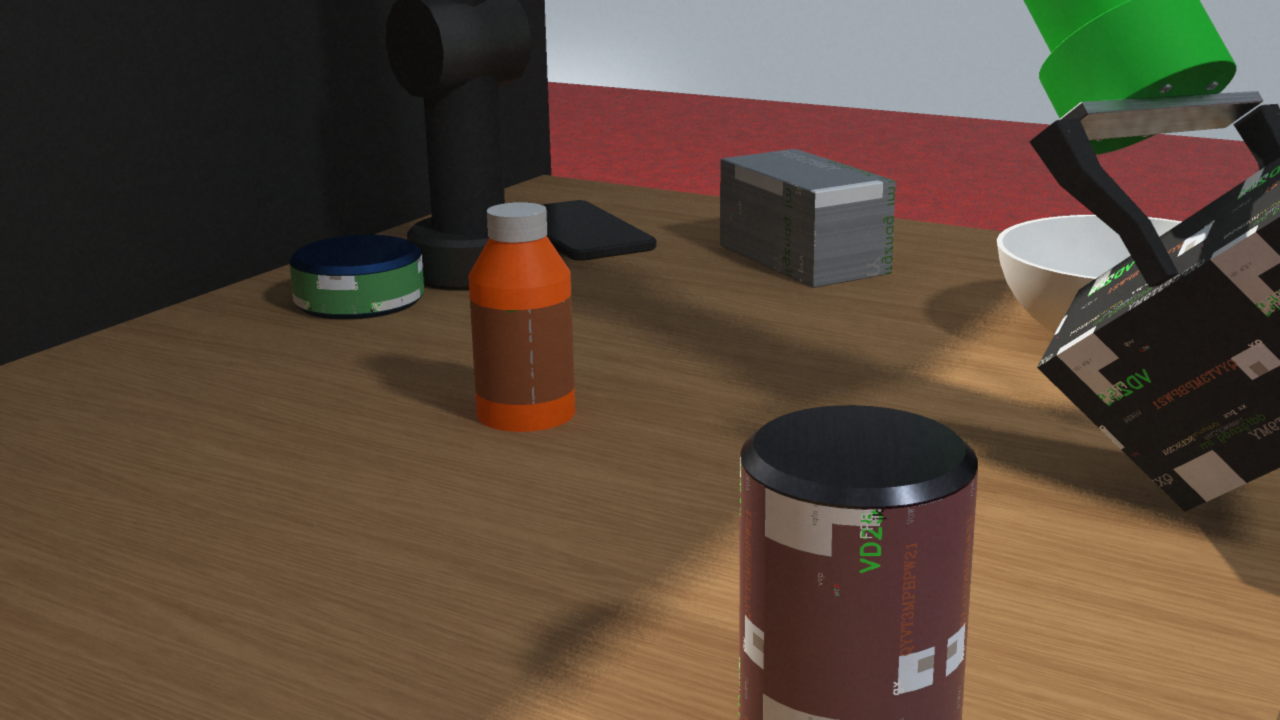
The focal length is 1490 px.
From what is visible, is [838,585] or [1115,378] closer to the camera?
[838,585]

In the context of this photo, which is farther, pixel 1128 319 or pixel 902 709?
pixel 1128 319

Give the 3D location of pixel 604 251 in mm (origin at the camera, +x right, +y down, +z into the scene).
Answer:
(-25, -78, 1067)

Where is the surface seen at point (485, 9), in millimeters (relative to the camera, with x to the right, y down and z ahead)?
(-100, -227, 962)

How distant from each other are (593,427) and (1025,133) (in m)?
4.791

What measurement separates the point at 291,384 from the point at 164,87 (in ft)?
0.790

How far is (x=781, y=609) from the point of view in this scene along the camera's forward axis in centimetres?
45.7

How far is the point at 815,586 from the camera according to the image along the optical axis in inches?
17.60

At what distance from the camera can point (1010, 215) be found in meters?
4.206

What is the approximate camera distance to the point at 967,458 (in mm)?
457

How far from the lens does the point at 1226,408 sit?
613 mm

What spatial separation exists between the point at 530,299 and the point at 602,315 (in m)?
0.204

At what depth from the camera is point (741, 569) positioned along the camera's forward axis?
47.8cm

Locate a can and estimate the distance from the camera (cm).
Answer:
(854, 566), 44.1 cm

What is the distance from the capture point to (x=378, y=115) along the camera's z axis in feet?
3.690

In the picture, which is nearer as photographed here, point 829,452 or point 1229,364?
point 829,452

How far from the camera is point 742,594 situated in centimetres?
47.9

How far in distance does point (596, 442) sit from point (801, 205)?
0.996ft
